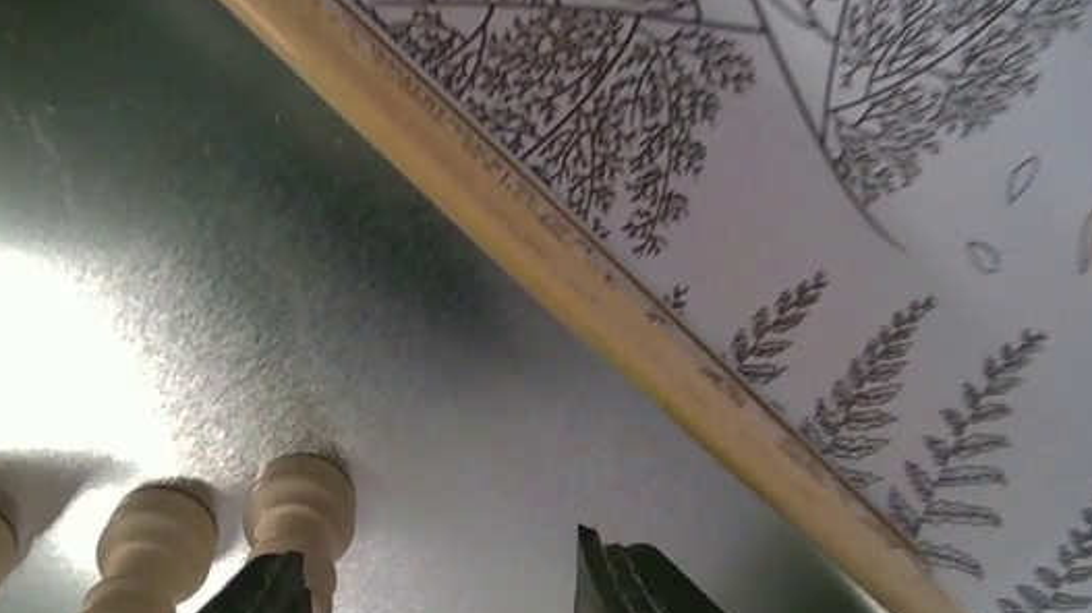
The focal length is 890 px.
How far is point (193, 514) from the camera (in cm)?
12.7
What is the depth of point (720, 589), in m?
0.14
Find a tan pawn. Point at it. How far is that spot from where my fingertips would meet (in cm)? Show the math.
Where the fingertips would meet: pixel (463, 599), depth ≈ 9.5 cm
Tan pawn: pixel (303, 493), depth ≈ 12.6 cm
Ahead = object depth - fingertip depth = 12.6 - 9.5 = 3.1 cm
Right of the fingertips ≈ -2.2 cm
Down from the fingertips ≈ -0.4 cm
Straight-line distance = √(ahead² + right² + down²) = √(3.1² + (-2.2)² + (-0.4)²) = 3.8 cm
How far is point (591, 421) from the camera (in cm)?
13.1
